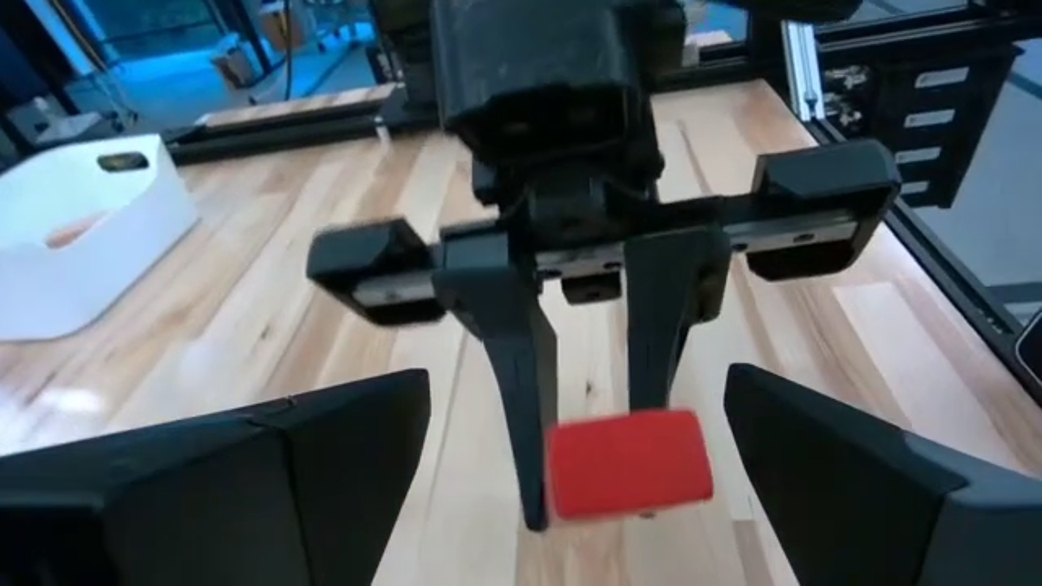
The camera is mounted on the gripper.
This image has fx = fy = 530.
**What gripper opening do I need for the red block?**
1.4 cm

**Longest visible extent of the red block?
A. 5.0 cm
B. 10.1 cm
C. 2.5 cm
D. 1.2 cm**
C

